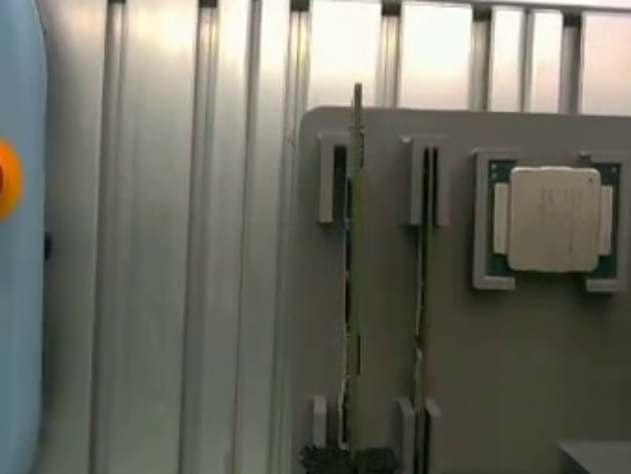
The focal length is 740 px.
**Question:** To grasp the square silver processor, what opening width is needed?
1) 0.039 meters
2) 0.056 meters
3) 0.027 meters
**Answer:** 1

